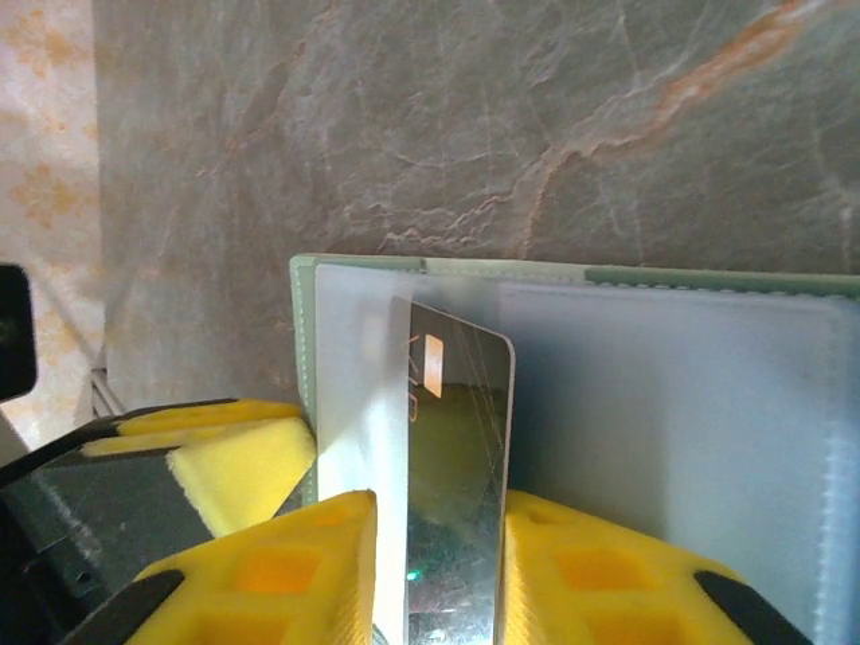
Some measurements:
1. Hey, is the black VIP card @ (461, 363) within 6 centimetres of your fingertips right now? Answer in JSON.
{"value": true}
